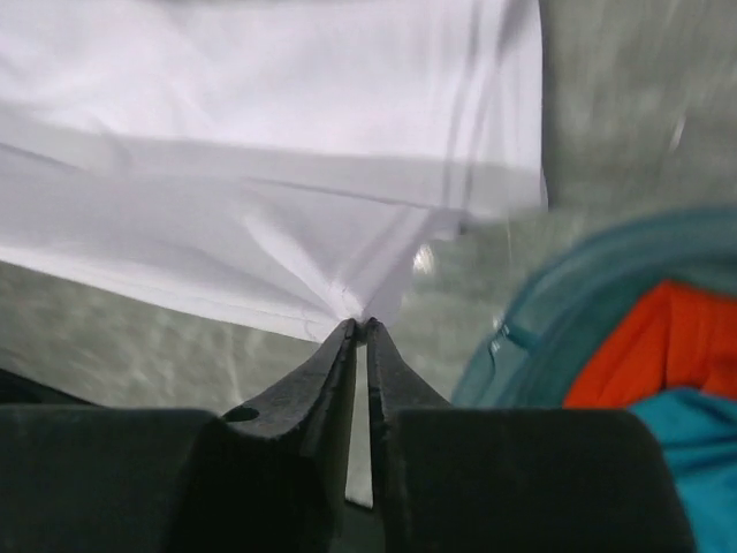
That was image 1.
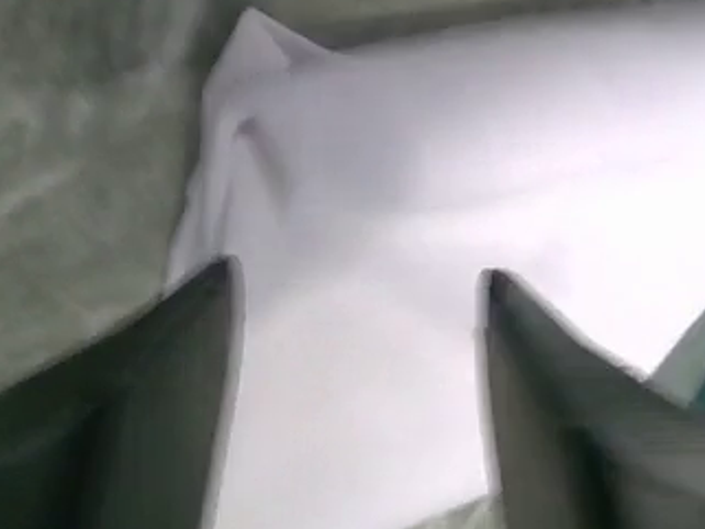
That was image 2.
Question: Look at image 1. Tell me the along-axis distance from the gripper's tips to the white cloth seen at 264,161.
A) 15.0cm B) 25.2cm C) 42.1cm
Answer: A

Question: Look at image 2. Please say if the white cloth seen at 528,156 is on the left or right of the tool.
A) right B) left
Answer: A

